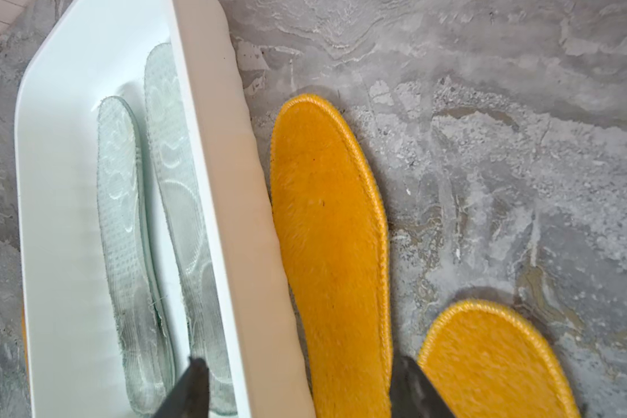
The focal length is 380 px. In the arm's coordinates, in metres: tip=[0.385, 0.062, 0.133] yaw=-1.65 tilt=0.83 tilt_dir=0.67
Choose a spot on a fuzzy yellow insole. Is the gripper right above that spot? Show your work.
Fuzzy yellow insole: pixel (328, 205)
Where the gripper would land: (450, 293)
Gap right in the image ≈ -0.066 m
Gap up in the image ≈ 0.041 m
Image right, in the arm's axes = (cos(yaw), sin(yaw)) = (cos(-1.65), sin(-1.65)) = (-0.079, -0.997)
Image up, in the arm's axes = (-sin(yaw), cos(yaw)) = (0.997, -0.079)
Move = gap right × image right + gap up × image up = -0.066 × (-0.079, -0.997) + 0.041 × (0.997, -0.079) = (0.046, 0.063) m
Goal = tip + move = (0.385, 0.062) + (0.046, 0.063) = (0.431, 0.125) m
Distance to move = √(0.046² + 0.063²) = 0.078 m
Lined up (within 0.02 m)? 0.078 ≥ 0.02, so no
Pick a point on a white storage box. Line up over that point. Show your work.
White storage box: pixel (138, 6)
Where the gripper would land: (450, 293)
Gap right in the image ≈ -0.230 m
Gap up in the image ≈ 0.192 m
Image right, in the arm's axes = (cos(yaw), sin(yaw)) = (cos(-1.65), sin(-1.65)) = (-0.079, -0.997)
Image up, in the arm's axes = (-sin(yaw), cos(yaw)) = (0.997, -0.079)
Move = gap right × image right + gap up × image up = -0.230 × (-0.079, -0.997) + 0.192 × (0.997, -0.079) = (0.210, 0.214) m
Goal = tip + move = (0.385, 0.062) + (0.210, 0.214) = (0.595, 0.276) m
Distance to move = √(0.210² + 0.214²) = 0.300 m
Lined up to begin with (within 0.02 m)? 0.300 ≥ 0.02, so no
